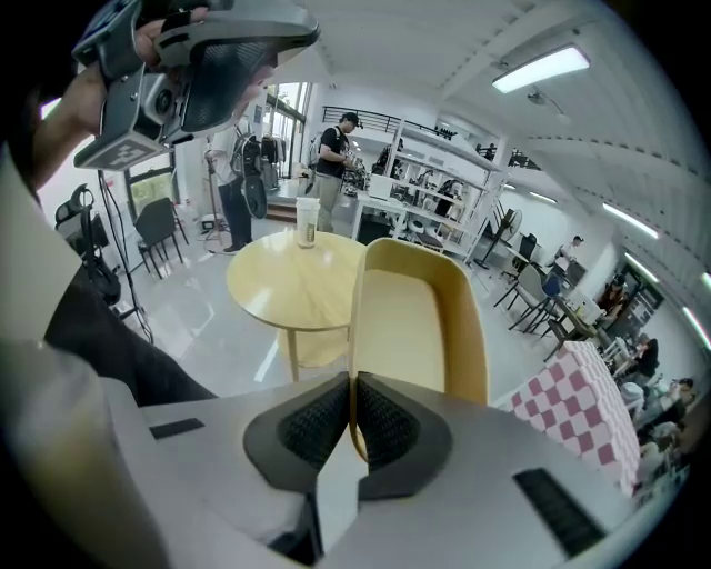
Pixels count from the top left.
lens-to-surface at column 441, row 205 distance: 198 in
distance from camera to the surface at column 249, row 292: 17 in
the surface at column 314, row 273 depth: 22 in
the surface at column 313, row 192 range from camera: 78 in
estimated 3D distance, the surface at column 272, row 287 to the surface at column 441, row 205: 247 in
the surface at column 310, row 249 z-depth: 27 in
